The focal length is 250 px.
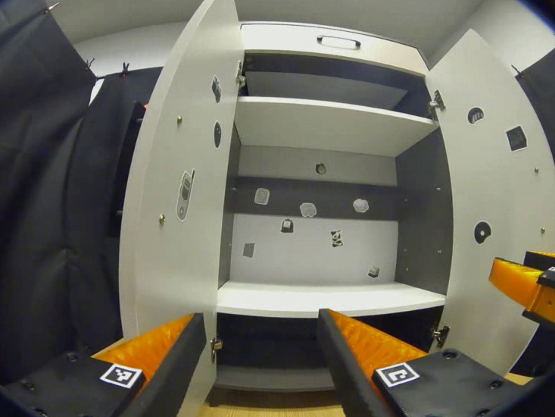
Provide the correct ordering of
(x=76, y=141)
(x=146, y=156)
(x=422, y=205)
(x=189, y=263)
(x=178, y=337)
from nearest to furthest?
(x=178, y=337) → (x=146, y=156) → (x=189, y=263) → (x=422, y=205) → (x=76, y=141)

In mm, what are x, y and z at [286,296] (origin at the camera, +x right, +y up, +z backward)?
(23, -227, -516)

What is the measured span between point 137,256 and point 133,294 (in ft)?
0.115

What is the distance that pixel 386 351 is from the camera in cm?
8.8

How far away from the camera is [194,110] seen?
0.254 metres

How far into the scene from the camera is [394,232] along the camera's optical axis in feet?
2.440

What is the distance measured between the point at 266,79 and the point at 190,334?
2.551 feet

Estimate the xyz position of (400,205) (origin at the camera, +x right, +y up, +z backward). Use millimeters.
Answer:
(405, 11, -722)

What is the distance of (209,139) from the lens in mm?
331

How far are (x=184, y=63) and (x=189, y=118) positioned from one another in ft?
0.241

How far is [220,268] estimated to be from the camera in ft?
1.857

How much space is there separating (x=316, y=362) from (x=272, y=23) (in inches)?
44.26

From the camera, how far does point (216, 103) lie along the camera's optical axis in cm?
34.5

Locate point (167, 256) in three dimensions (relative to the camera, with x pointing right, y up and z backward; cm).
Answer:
(-10.7, -5.4, -21.6)

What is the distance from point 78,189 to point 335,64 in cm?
116.7

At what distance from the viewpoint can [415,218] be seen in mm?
630

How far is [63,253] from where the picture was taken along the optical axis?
2.389 ft

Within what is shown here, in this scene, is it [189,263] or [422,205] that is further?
[422,205]

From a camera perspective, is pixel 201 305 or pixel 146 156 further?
pixel 201 305

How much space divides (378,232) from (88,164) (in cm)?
125.9

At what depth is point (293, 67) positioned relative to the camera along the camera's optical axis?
1.970 feet

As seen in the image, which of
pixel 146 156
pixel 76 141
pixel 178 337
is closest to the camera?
pixel 178 337

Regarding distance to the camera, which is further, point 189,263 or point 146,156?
point 189,263
